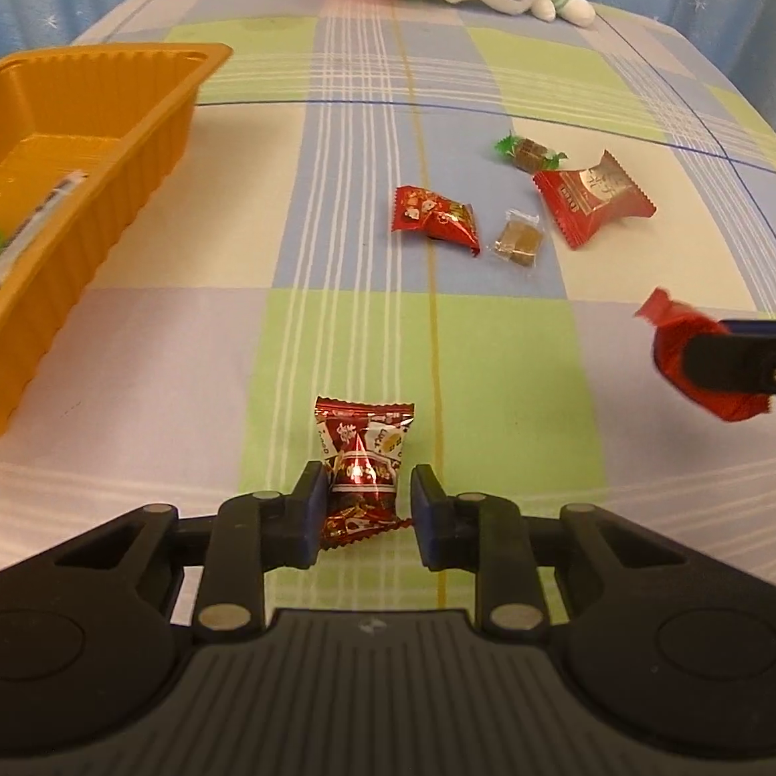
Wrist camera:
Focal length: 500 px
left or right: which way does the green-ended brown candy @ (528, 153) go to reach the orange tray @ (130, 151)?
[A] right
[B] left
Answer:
B
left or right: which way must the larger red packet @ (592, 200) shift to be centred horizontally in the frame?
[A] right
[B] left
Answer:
B
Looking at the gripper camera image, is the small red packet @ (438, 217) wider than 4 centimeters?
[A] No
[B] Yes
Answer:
A
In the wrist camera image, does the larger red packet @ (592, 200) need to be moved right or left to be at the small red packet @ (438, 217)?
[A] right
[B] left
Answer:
B
